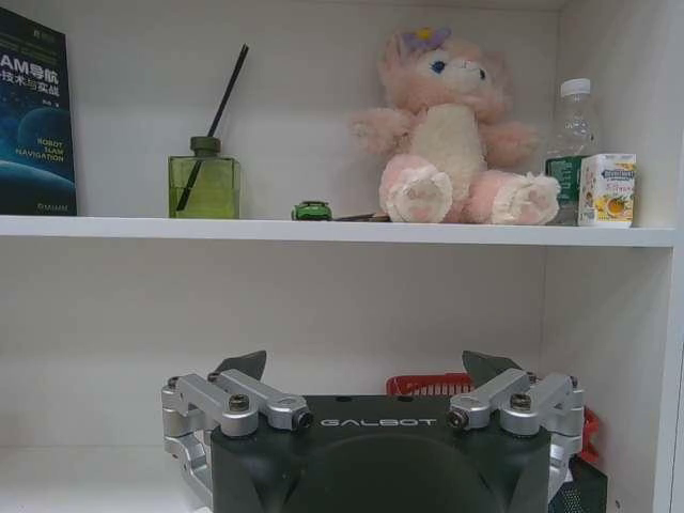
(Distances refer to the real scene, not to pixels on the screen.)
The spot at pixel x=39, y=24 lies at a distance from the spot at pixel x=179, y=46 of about 17.1 centimetres.
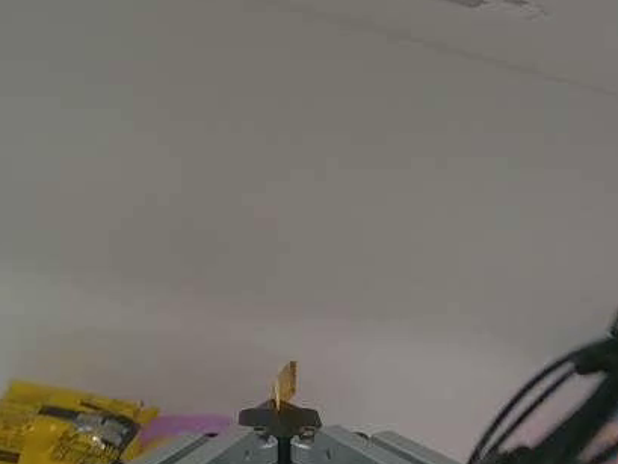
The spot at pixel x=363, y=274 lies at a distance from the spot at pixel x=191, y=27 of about 21.7 centimetres.
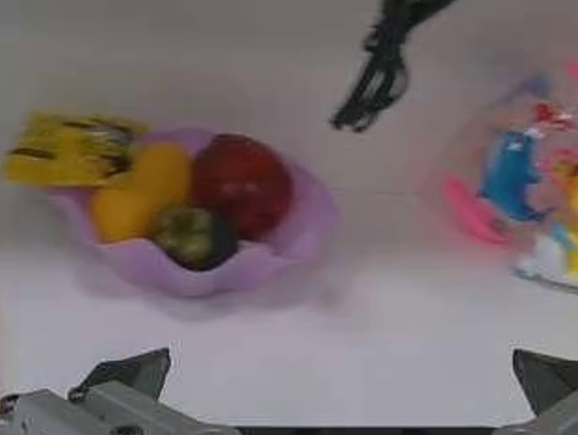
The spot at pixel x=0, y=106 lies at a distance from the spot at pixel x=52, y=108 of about 4.1 centimetres.
